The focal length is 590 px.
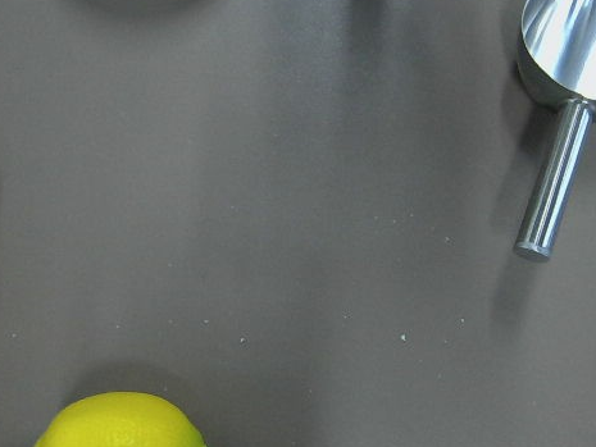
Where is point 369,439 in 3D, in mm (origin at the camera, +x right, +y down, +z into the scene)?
(42, 126, 350)

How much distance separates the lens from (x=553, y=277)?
1.181 feet

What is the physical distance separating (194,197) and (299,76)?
105 mm

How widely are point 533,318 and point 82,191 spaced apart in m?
0.291

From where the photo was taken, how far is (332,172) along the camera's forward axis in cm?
37.5

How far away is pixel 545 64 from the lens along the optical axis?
33.9cm

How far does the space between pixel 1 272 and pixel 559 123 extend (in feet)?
1.137

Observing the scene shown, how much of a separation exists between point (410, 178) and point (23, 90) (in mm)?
262

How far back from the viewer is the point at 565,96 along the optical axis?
33.2 centimetres

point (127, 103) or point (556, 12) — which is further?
point (127, 103)

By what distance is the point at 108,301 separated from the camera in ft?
1.209

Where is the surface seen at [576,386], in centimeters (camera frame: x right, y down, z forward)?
(16.2, 9.5, 35.0)

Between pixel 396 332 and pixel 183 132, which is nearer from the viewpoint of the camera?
pixel 396 332

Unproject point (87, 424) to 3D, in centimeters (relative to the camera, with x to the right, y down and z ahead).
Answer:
(-10.8, 10.3, 30.6)

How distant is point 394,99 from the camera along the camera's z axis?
381 millimetres

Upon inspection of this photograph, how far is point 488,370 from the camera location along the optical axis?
1.160 ft

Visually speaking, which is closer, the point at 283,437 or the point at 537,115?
the point at 283,437

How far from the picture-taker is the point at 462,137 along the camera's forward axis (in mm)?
375

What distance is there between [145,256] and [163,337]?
5.1 cm

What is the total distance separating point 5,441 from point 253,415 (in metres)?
0.150

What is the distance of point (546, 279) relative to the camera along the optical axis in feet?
1.181
